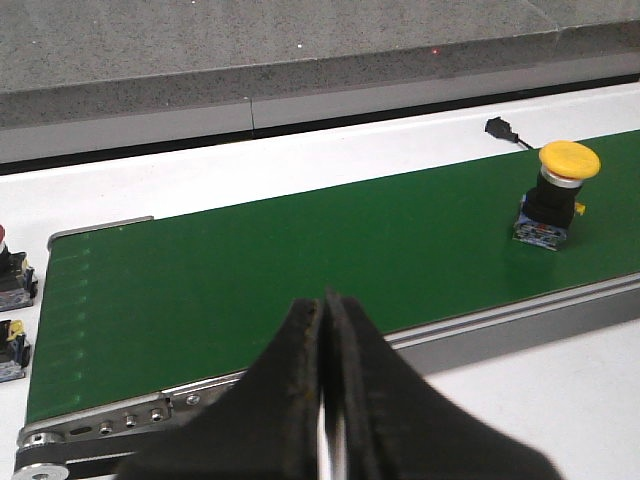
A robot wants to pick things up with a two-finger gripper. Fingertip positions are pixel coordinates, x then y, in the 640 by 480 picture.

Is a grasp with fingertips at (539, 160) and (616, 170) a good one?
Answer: No

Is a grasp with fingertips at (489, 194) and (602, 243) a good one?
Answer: No

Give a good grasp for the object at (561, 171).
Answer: [[512, 177], [599, 206]]

